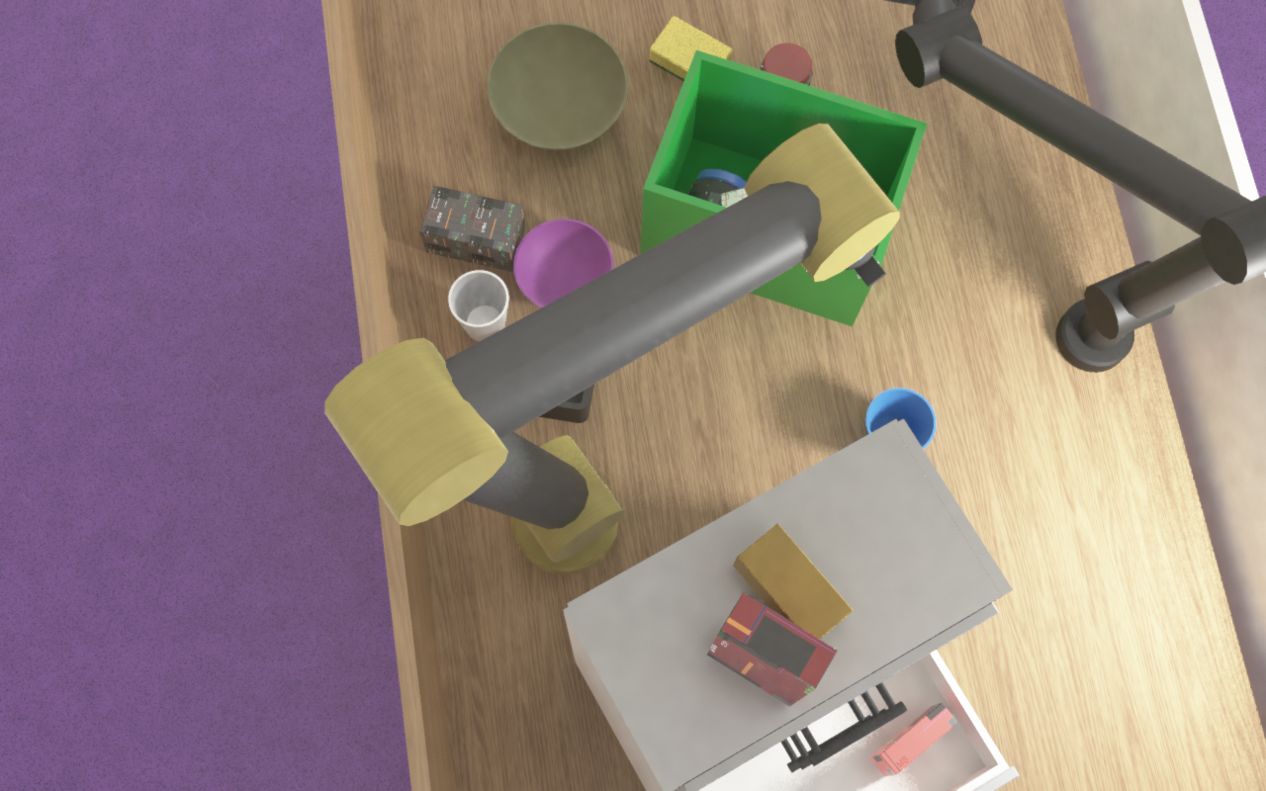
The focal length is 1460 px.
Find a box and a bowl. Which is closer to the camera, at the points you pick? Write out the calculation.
Box: at (913, 740), depth: about 162.6 cm
Bowl: at (560, 259), depth: about 196.8 cm
Comparison: 162.6 < 196.8
Closer: box
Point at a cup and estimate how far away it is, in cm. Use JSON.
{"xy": [480, 304], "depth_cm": 194.2}
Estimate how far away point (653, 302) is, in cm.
125.4
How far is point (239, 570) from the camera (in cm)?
274.5
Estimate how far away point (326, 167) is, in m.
2.98
